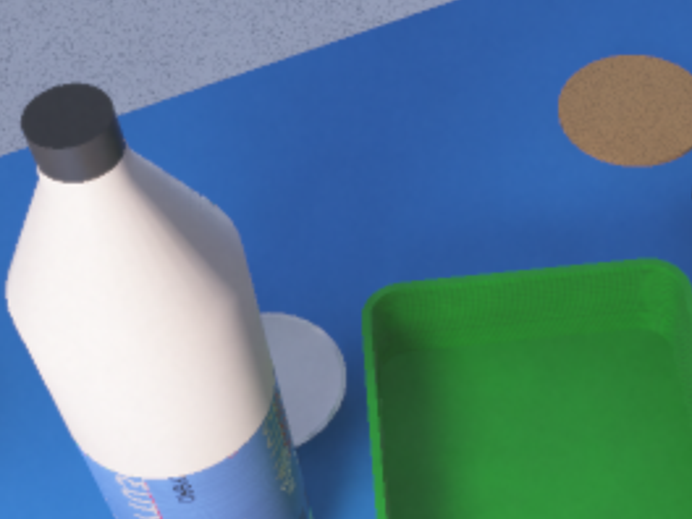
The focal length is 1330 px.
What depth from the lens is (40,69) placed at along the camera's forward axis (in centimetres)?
237.2

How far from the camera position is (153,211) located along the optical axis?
468 millimetres

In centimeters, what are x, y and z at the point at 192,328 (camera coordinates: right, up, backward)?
(-5.4, -2.5, -48.2)

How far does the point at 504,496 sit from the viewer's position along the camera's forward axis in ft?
2.252

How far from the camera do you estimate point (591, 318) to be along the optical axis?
2.421 feet

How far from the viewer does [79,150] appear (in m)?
0.439

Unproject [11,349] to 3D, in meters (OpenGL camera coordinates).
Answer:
(-0.192, -0.053, -0.786)

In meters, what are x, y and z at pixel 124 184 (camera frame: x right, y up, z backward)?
(-0.074, 0.024, -0.459)

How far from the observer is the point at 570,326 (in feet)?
2.436

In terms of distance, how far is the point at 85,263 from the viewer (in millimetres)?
464

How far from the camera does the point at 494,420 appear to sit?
2.354 ft

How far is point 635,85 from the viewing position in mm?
871
